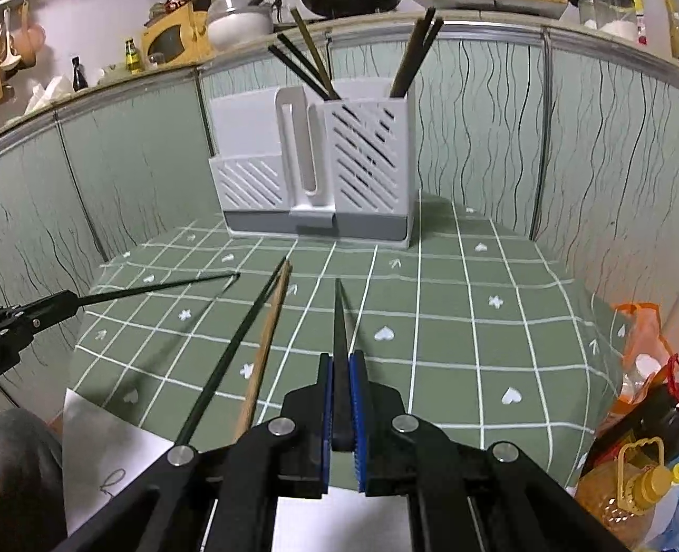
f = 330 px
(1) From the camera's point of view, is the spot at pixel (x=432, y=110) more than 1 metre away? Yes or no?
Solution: no
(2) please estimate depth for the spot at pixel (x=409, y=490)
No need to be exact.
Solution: Around 6 centimetres.
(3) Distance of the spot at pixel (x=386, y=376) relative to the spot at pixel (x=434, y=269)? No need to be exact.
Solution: About 14 centimetres apart.
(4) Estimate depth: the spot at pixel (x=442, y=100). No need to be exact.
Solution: About 55 centimetres.
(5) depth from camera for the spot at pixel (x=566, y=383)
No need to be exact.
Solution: The depth is 19 centimetres.
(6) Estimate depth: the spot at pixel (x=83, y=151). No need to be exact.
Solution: Close to 55 centimetres.
